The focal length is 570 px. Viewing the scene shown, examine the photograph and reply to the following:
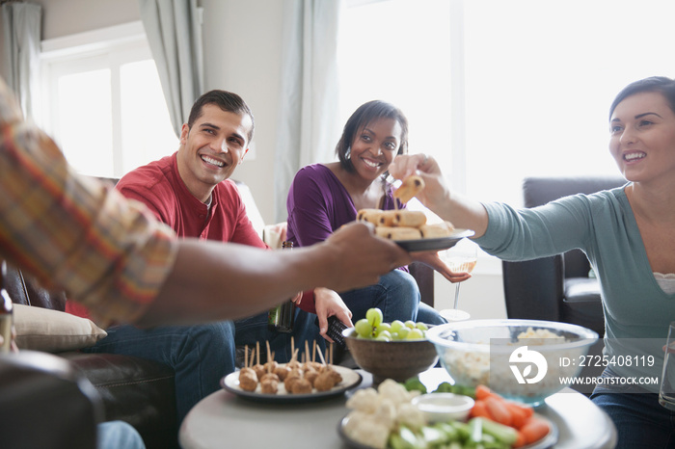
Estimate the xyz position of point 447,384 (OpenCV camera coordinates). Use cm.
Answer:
(21, 30, 106)

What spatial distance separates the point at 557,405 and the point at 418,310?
1.16 m

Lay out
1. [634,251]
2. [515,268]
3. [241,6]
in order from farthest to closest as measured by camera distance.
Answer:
[241,6] > [515,268] > [634,251]

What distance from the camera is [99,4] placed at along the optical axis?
527 centimetres

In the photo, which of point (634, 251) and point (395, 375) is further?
point (634, 251)

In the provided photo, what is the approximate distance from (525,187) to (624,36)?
1.18m

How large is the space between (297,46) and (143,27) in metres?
1.74

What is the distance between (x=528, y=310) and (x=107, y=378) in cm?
187

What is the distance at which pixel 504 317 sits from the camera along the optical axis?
3545 millimetres

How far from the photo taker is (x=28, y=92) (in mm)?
5727

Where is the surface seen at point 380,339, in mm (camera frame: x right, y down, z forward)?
(89, 240, 1185)

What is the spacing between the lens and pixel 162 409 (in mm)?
1729

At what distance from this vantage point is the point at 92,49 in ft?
17.9

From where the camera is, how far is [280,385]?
118 cm

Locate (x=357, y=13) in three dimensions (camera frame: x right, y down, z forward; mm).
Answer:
(141, -1503, 4055)

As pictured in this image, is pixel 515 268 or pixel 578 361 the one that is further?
pixel 515 268

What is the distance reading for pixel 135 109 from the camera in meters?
5.34

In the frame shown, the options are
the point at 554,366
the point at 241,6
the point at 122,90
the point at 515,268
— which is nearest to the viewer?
the point at 554,366

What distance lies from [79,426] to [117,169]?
527cm

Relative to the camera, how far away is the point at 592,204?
5.24 feet

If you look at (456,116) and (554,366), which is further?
(456,116)

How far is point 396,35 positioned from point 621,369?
9.97ft

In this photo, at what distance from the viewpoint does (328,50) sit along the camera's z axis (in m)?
3.84
